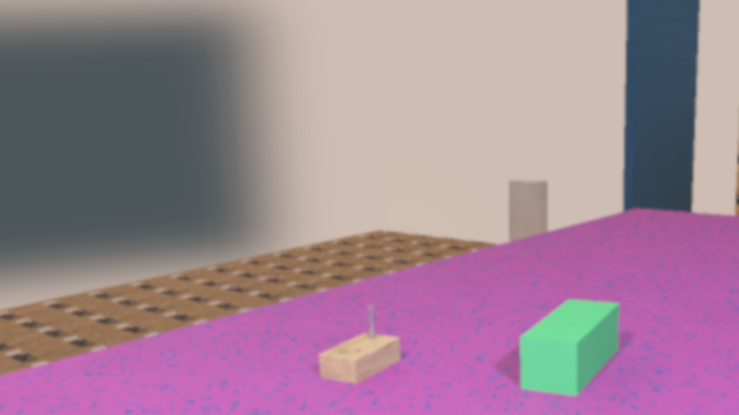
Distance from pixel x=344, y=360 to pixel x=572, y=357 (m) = 0.180
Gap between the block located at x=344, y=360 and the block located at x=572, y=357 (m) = 0.120
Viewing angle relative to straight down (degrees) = 82
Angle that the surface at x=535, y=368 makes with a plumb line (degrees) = 0
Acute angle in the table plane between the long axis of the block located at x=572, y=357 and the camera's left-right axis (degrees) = 60
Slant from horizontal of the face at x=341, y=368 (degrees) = 90
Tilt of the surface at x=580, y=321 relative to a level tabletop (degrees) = 0
